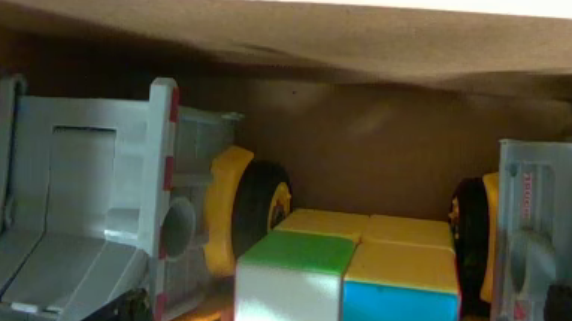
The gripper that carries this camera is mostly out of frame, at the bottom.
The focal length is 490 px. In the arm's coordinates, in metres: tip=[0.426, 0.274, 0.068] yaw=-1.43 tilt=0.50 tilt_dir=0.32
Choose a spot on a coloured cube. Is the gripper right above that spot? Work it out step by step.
Coloured cube: at (288, 279)
Spot straight below the gripper: (341, 299)
Error right in the picture ≈ -0.013 m
Error up in the picture ≈ 0.004 m
Picture right, in the arm's axes = (cos(yaw), sin(yaw)) = (cos(-1.43), sin(-1.43)) = (0.140, -0.990)
Picture up, in the arm's axes = (-sin(yaw), cos(yaw)) = (0.990, 0.140)
Move = error right * picture right + error up * picture up = -0.013 * (0.140, -0.990) + 0.004 * (0.990, 0.140) = (0.002, 0.013) m
New position = tip + move = (0.426, 0.274) + (0.002, 0.013) = (0.428, 0.287) m
Length of the move = sqrt(0.002^2 + 0.013^2) = 0.013 m
Lined up (within 0.02 m)? 0.013 < 0.02, so yes
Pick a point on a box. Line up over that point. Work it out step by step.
Box: at (76, 14)
Spot straight below the gripper: (341, 299)
Error right in the picture ≈ -0.048 m
Error up in the picture ≈ 0.057 m
Picture right, in the arm's axes = (cos(yaw), sin(yaw)) = (cos(-1.43), sin(-1.43)) = (0.140, -0.990)
Picture up, in the arm's axes = (-sin(yaw), cos(yaw)) = (0.990, 0.140)
Move = error right * picture right + error up * picture up = -0.048 * (0.140, -0.990) + 0.057 * (0.990, 0.140) = (0.050, 0.056) m
New position = tip + move = (0.426, 0.274) + (0.050, 0.056) = (0.476, 0.330) m
Length of the move = sqrt(0.050^2 + 0.056^2) = 0.075 m
Lined up to begin with (within 0.02 m)? 0.075 >= 0.02, so no
